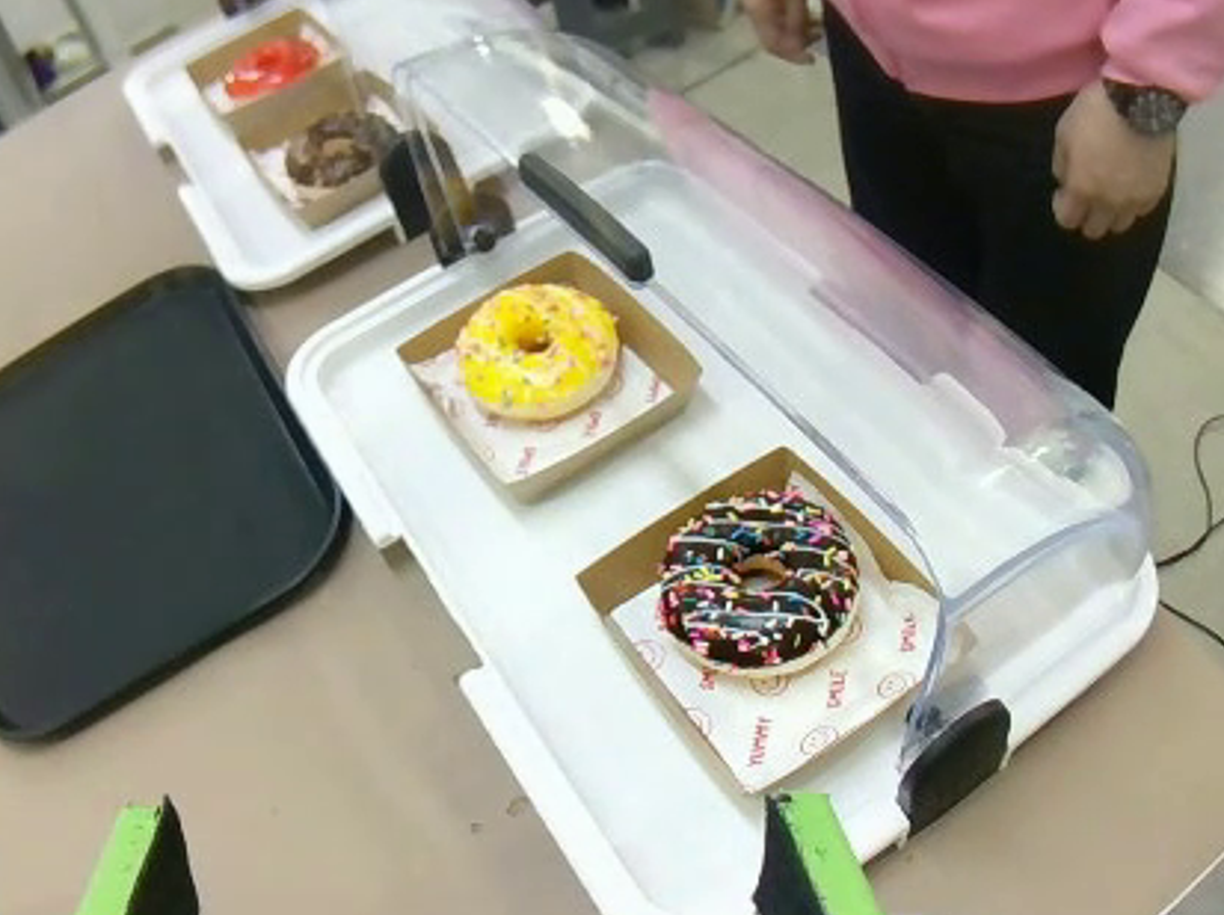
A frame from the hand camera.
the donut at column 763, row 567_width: 3.6 inches
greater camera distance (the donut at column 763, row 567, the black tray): the black tray
